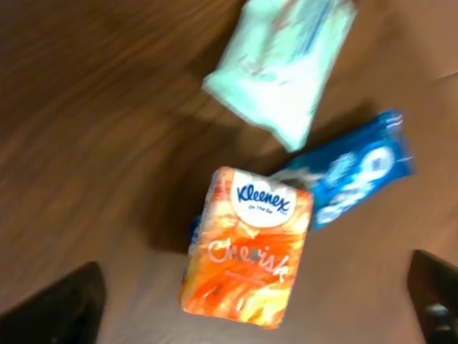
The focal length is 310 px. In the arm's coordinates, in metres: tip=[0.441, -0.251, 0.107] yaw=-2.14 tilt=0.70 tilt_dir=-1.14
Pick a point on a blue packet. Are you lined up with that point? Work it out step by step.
Blue packet: pixel (345, 170)
Spot straight below the gripper: (200, 260)
Offset right in the picture ~ 0.121 m
Offset up in the picture ~ 0.055 m
Picture right, in the arm's axes = (cos(yaw), sin(yaw)) = (cos(-2.14), sin(-2.14)) = (-0.539, -0.842)
Picture up, in the arm's axes = (-sin(yaw), cos(yaw)) = (0.842, -0.539)
Move = offset right * picture right + offset up * picture up = 0.121 * (-0.539, -0.842) + 0.055 * (0.842, -0.539) = (-0.019, -0.132) m
Goal = tip + move = (0.441, -0.251) + (-0.019, -0.132) = (0.422, -0.383) m
Distance to move = sqrt((-0.019)**2 + (-0.132)**2) = 0.133 m
Lined up (within 0.02 m)? 0.133 >= 0.02, so no
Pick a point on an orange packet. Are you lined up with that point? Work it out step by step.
Orange packet: pixel (247, 238)
Spot straight below the gripper: (200, 260)
Offset right in the picture ~ 0.020 m
Offset up in the picture ~ 0.009 m
Picture right, in the arm's axes = (cos(yaw), sin(yaw)) = (cos(-2.14), sin(-2.14)) = (-0.539, -0.842)
Picture up, in the arm's axes = (-sin(yaw), cos(yaw)) = (0.842, -0.539)
Move = offset right * picture right + offset up * picture up = 0.020 * (-0.539, -0.842) + 0.009 * (0.842, -0.539) = (-0.003, -0.022) m
Goal = tip + move = (0.441, -0.251) + (-0.003, -0.022) = (0.438, -0.273) m
Distance to move = sqrt((-0.003)**2 + (-0.022)**2) = 0.022 m
Lined up (within 0.02 m)? 0.022 >= 0.02, so no
